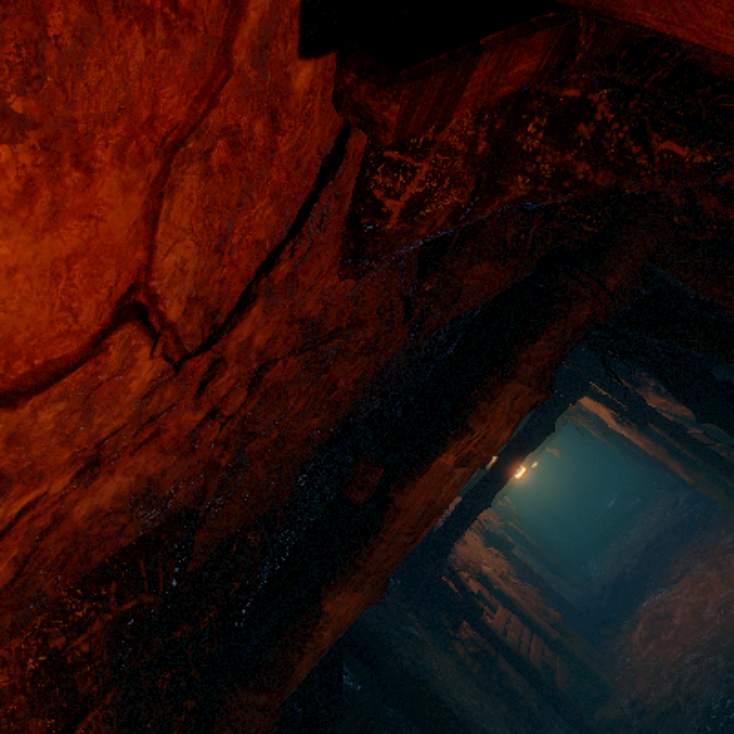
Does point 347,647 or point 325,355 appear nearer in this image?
point 325,355

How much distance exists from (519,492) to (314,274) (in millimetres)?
29469

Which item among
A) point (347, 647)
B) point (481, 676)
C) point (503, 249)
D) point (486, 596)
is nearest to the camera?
point (503, 249)

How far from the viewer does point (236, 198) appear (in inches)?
65.1

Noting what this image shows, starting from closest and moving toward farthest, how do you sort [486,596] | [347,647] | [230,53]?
[230,53], [347,647], [486,596]

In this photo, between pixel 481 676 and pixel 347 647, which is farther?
pixel 481 676

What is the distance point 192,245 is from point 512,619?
11292 mm

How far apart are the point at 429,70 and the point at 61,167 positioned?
785 mm

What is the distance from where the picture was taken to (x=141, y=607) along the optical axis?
276cm

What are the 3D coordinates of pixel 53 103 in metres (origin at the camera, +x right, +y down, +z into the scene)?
(-0.57, -0.48, 1.05)

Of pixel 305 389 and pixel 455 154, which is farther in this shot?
pixel 305 389

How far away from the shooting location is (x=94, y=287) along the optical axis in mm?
1360

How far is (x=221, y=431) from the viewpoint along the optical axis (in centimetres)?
269

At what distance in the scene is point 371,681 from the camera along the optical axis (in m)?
5.96

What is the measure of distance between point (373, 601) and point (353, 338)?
1.63m

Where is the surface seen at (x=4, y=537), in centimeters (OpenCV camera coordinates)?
(-116, 54, 182)

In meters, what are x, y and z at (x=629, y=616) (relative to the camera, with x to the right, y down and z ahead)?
(5.81, 5.56, 13.19)

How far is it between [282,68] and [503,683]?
10061mm

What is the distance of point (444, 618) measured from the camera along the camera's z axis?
9.61 metres

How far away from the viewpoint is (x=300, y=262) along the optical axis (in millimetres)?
2183

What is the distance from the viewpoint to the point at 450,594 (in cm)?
944

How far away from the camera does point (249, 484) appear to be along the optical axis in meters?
3.21

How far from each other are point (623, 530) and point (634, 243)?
20.6 metres
